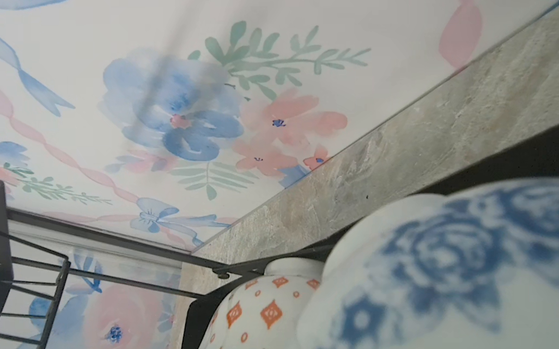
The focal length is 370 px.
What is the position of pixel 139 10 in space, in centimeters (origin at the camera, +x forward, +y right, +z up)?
(26.1, -10.1, 11.0)

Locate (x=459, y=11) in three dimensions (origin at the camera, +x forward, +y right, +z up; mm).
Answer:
(240, 116, 99)

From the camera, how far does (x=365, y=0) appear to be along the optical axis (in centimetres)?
24.1

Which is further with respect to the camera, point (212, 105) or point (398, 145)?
point (212, 105)

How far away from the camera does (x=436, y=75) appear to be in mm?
283

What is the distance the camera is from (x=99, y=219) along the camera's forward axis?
0.599 meters

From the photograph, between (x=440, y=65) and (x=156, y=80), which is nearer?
(x=440, y=65)

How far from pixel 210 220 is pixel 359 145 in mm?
313

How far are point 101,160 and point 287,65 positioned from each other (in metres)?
0.276

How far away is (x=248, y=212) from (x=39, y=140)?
0.270m

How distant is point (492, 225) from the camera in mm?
61

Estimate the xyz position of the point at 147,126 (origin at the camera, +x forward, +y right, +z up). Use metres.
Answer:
(0.378, -0.138, 0.046)

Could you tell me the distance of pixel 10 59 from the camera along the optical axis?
0.311 metres

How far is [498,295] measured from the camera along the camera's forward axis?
5.2 cm

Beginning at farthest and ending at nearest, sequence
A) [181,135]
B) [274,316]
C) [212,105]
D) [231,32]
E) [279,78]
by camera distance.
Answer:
1. [181,135]
2. [212,105]
3. [279,78]
4. [231,32]
5. [274,316]

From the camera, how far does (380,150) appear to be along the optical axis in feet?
0.997

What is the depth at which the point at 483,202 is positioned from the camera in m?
0.066

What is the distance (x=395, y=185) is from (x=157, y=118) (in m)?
0.234

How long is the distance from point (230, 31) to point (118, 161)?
0.816 ft

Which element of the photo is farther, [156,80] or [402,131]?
[156,80]

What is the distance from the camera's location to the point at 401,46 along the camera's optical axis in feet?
0.876

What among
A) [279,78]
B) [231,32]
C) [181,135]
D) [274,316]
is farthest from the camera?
[181,135]

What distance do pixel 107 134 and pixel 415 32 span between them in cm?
31.9
